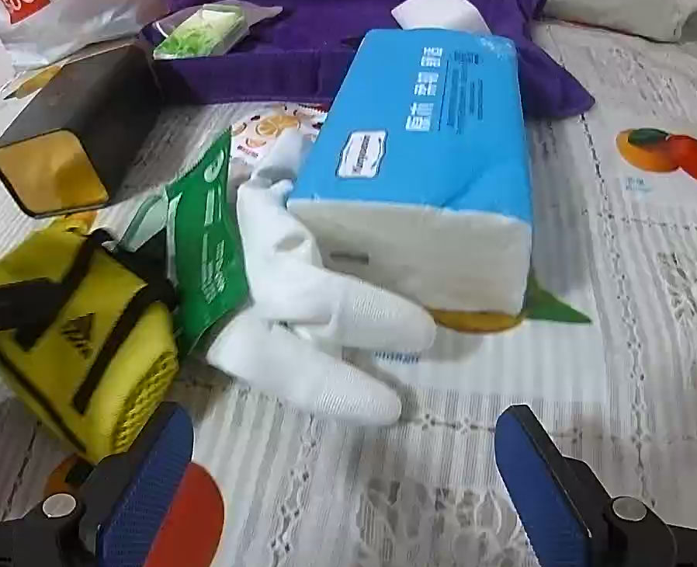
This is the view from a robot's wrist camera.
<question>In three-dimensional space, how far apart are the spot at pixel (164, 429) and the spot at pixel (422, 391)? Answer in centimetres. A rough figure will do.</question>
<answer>10 centimeters</answer>
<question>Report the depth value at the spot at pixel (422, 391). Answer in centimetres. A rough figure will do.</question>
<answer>17 centimeters</answer>
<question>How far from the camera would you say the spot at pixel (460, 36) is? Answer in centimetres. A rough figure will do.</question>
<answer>23 centimeters</answer>
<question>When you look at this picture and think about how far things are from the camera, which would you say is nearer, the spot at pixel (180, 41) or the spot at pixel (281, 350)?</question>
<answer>The spot at pixel (281, 350)</answer>
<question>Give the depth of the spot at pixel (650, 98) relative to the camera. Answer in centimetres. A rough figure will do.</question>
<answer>29 centimeters</answer>
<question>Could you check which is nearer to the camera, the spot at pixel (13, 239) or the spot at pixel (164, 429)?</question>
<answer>The spot at pixel (164, 429)</answer>
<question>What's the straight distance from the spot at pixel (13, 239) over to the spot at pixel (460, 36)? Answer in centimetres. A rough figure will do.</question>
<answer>31 centimeters</answer>
